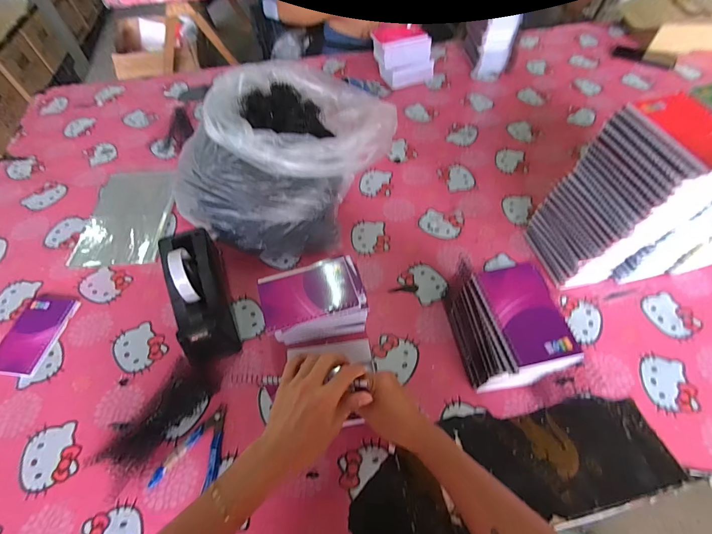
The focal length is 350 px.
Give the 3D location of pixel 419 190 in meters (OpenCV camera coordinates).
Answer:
(0.140, -0.167, 0.769)

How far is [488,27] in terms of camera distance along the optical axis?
38.27 inches

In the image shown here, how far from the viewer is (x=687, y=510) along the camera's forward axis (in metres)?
1.179

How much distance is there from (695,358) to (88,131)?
140.2 cm

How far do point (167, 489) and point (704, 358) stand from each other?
2.676ft

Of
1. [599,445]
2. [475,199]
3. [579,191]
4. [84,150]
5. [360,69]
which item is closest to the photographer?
[599,445]

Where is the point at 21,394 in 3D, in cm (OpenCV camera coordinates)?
(-51.4, 19.5, 53.7)

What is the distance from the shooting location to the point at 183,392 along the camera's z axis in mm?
516

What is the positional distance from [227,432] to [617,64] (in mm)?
1452

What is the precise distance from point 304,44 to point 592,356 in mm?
1366

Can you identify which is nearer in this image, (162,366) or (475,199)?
(162,366)

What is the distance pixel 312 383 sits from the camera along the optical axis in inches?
15.62

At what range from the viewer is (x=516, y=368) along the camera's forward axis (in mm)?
398

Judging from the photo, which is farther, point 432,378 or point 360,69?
point 360,69

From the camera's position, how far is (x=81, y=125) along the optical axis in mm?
946

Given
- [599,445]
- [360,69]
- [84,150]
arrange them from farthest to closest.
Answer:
[360,69]
[84,150]
[599,445]

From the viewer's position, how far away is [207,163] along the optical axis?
0.563 m

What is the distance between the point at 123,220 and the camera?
0.724m

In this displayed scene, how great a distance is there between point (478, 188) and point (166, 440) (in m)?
0.734

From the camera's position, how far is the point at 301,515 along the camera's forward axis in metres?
0.441

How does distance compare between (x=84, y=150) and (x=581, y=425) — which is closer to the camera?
(x=581, y=425)

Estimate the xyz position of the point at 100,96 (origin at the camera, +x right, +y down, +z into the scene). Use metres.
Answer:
(-0.753, -0.501, 1.029)

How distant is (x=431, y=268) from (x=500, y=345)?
247 millimetres
